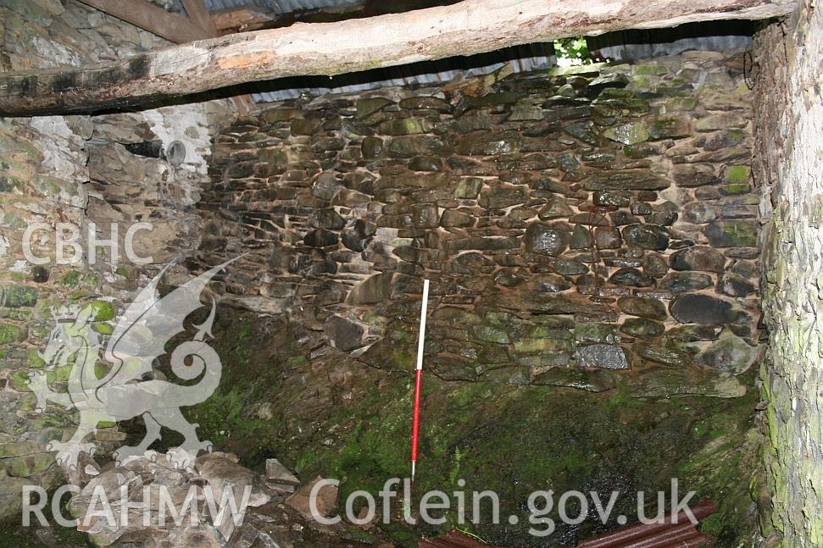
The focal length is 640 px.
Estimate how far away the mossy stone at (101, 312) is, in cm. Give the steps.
Edge pixels: (88, 306), (114, 306)
True span ≈ 19.7 cm
Apparent span = 114 - 88 = 26 px
Distance from the camera = focal length * true span / apparent span = 640 * 19.7 / 26 = 484.9 cm
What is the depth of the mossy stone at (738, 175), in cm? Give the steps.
Edge pixels: (722, 174), (750, 174)
True span ≈ 17.3 cm
Apparent span = 750 - 722 = 28 px
Distance from the camera = focal length * true span / apparent span = 640 * 17.3 / 28 = 395.4 cm
